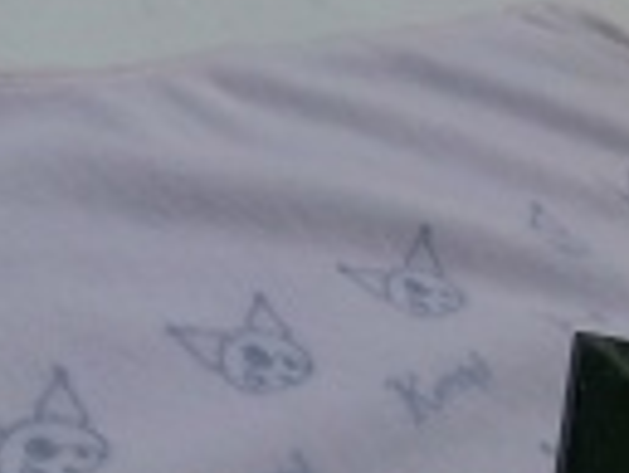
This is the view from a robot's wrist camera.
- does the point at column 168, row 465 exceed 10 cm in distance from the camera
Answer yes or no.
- Yes.
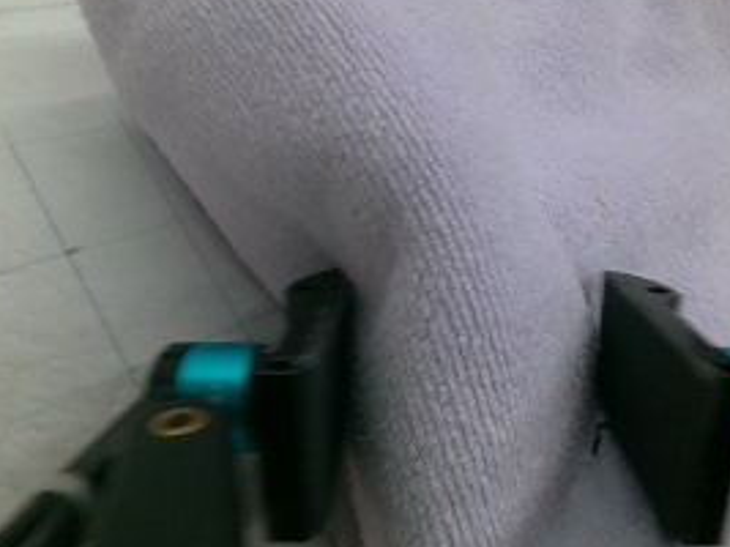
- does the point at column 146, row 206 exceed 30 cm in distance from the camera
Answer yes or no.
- No.
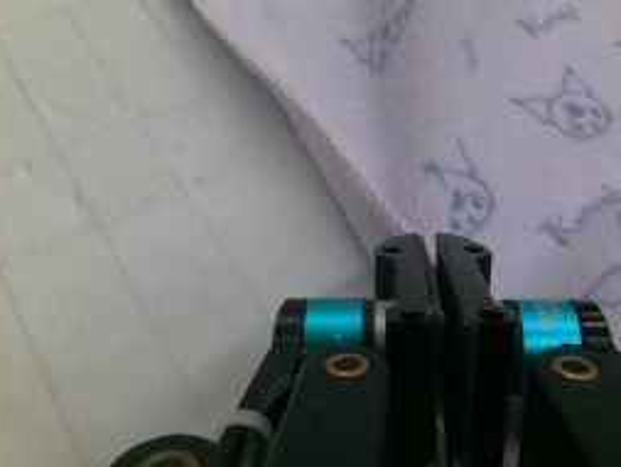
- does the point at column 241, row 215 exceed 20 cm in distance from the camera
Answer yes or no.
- No.
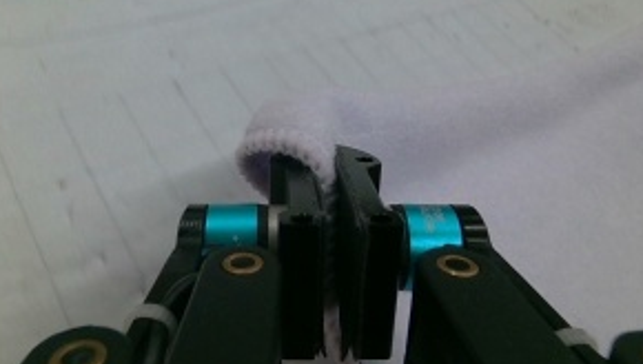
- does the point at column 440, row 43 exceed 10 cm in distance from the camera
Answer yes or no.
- Yes.
